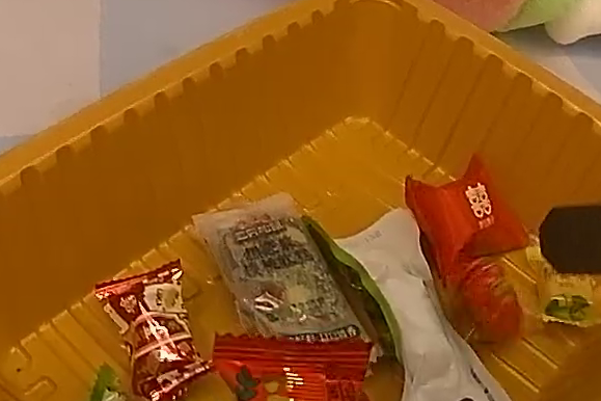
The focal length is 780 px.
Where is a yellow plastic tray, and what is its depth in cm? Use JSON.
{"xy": [357, 87], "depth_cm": 37.7}
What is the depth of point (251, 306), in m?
0.280
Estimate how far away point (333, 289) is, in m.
0.289
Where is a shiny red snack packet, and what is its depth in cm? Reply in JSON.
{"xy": [144, 302], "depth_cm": 27.7}
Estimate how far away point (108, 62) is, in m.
0.416
